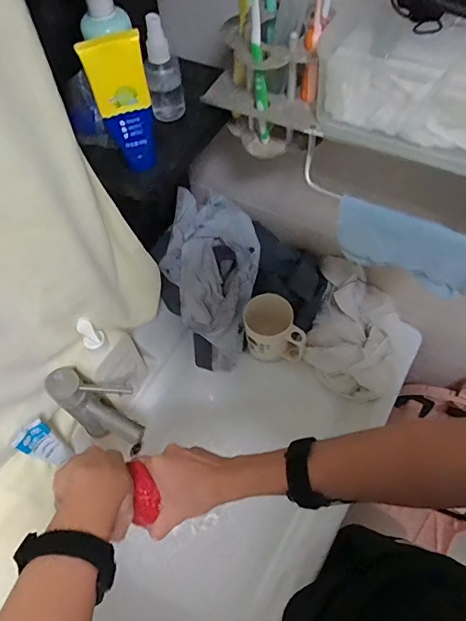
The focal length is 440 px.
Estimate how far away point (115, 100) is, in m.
0.406
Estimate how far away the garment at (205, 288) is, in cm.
73.5
